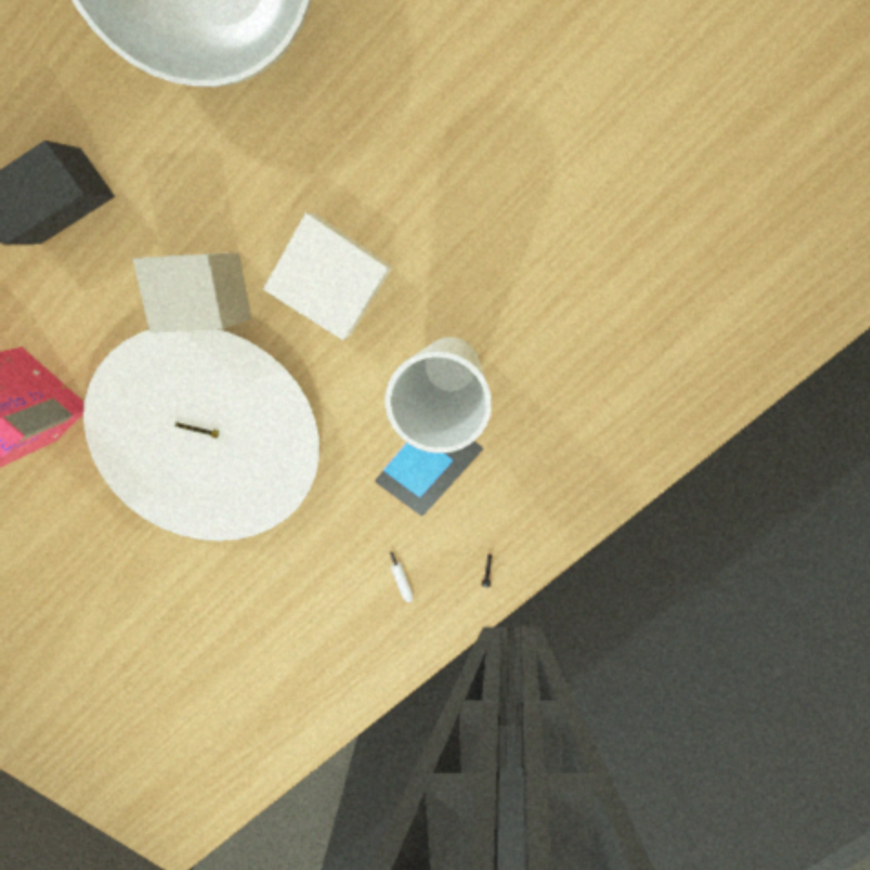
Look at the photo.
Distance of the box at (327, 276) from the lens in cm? 41.8
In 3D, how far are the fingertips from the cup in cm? 37.2
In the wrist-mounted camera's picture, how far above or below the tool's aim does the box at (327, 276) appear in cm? up by 2.7
